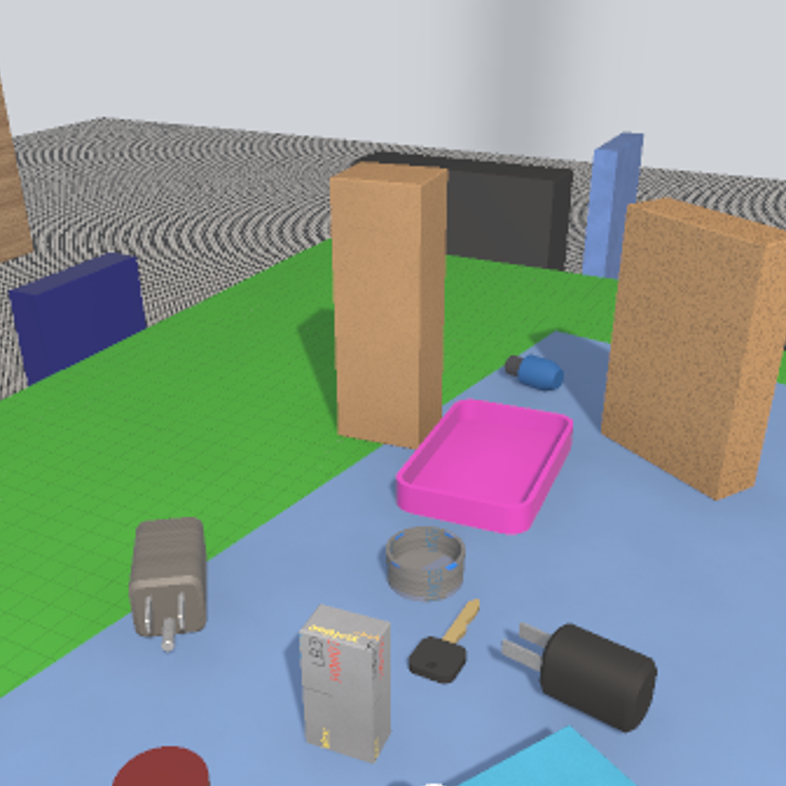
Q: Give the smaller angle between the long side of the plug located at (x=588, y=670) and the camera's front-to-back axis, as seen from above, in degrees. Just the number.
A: 53
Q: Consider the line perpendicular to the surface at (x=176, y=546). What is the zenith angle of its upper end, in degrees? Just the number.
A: 0
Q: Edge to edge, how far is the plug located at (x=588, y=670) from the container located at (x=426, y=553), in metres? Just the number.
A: 0.045
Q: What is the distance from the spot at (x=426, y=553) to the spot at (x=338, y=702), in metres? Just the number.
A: 0.122
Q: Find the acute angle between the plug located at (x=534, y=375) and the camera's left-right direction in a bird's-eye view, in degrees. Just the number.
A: 41
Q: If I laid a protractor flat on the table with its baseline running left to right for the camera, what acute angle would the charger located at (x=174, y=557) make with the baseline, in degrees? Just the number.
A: 80
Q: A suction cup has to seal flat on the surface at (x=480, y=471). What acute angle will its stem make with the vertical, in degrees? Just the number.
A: 0
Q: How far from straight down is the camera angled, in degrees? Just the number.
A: 65
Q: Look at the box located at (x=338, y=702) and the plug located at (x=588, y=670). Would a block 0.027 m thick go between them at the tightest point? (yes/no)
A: Yes.
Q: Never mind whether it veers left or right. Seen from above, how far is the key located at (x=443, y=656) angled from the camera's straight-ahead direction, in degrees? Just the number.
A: 27
